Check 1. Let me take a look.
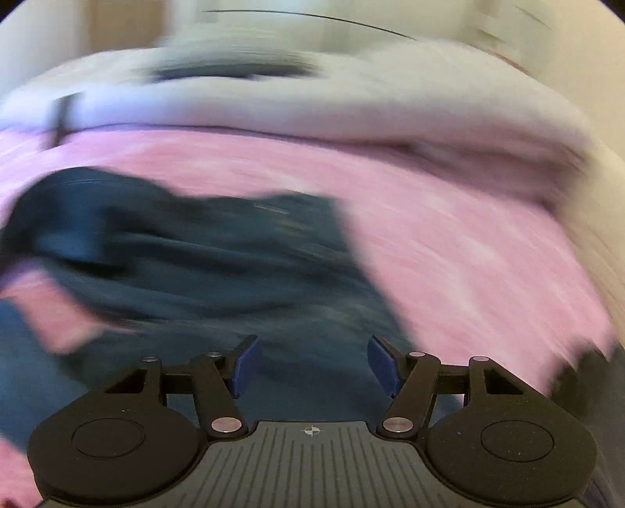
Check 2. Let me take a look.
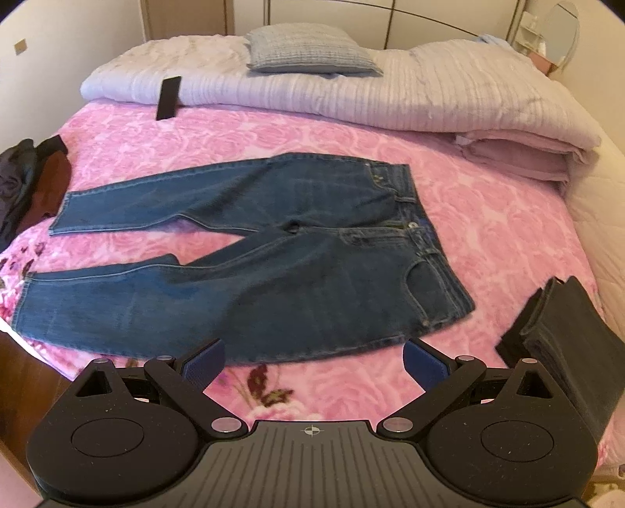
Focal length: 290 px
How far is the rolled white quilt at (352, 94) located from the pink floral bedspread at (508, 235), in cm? 54.6 centimetres
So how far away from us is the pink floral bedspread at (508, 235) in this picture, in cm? 57.6 centimetres
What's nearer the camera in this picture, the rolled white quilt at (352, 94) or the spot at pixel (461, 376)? the spot at pixel (461, 376)
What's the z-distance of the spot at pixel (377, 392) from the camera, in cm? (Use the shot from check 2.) 40.2 centimetres
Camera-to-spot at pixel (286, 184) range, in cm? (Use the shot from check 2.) 60.1 centimetres
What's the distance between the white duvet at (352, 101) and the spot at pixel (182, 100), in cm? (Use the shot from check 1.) 34.4 centimetres
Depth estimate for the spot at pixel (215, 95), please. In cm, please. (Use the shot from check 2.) 75.6 centimetres
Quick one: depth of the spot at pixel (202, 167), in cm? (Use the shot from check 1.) 47.0 centimetres
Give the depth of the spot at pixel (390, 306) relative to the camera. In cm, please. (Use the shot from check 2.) 46.6 centimetres
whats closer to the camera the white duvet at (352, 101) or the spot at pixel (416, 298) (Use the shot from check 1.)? the spot at pixel (416, 298)
